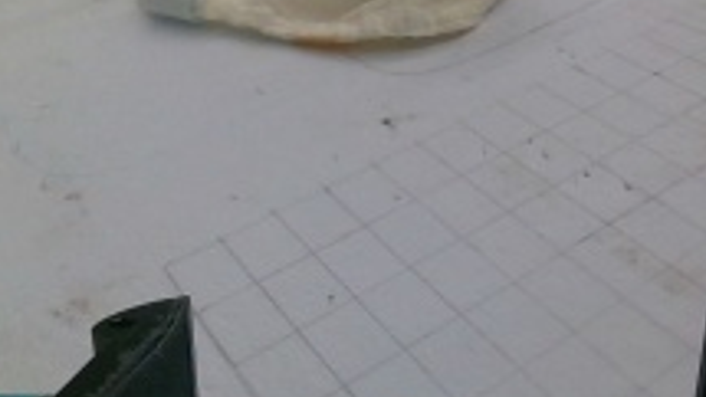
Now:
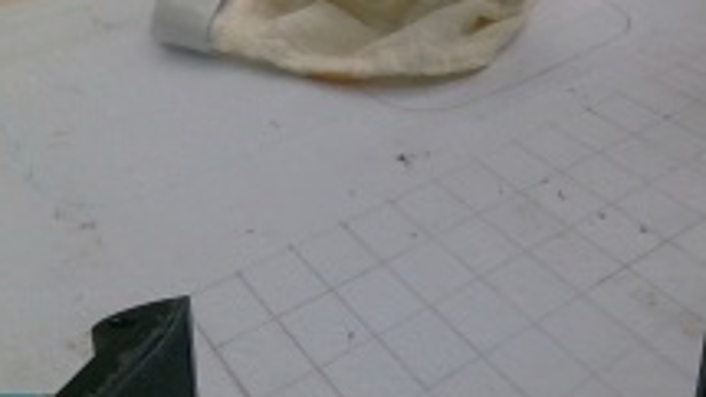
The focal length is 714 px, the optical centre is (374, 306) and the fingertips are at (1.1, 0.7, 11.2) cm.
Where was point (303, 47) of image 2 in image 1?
[289, 13]
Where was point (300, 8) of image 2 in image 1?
out of view
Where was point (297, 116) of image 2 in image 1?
[282, 82]
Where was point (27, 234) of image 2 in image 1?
[14, 206]
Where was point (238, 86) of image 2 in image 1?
[223, 54]
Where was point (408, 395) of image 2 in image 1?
[386, 355]
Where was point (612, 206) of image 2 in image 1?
[597, 164]
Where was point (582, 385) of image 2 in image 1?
[561, 342]
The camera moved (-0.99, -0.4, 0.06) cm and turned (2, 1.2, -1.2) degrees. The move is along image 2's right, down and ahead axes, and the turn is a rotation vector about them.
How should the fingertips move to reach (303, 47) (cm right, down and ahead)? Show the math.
In image 1: (289, 13)
Lens distortion: small
Without the rotation = (289, 13) rotated by (-2, -1.2, 1.2) degrees = (281, 39)
Parallax in x = 281 - 303 = -22 px
Pixels from centre = 281 - 374 = -93 px
Depth = (focal length × move right - pixels from centre × move ahead) / parallax = (714 × (-0.99) - (-93) × 0.06) / (-22) = (-706.86 - (-5.58)) / (-22) = -701.28 / (-22) = 31.9 cm
Right of the camera = (x - centre x) × depth / focal length = (303 - 374) × 31.9 / 714 = -3.2 cm
Down from the camera = (y - centre y) × depth / focal length = (47 - 306) × 31.9 / 714 = -11.6 cm
Offset = (right, down, depth) - fingertips = (-3.2, -11.6, 31.9) - (1.1, 0.7, 11.2) = (-4.3, -12.3, 20.7) cm
Would the fingertips close on that exact spot? no
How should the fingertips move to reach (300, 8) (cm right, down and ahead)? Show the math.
In image 1: out of view, so can't triangulate
Depth ≈ 32.5 cm
Right of the camera = (x - centre x) × depth / focal length = (300 - 374) × 32.5 / 714 = -3.4 cm
Down from the camera = (y - centre y) × depth / focal length = (8 - 306) × 32.5 / 714 = -13.6 cm
Offset = (right, down, depth) - fingertips = (-3.4, -13.6, 32.5) - (1.1, 0.7, 11.2) = (-4.5, -14.3, 21.3) cm
Would the fingertips close on that exact spot? no
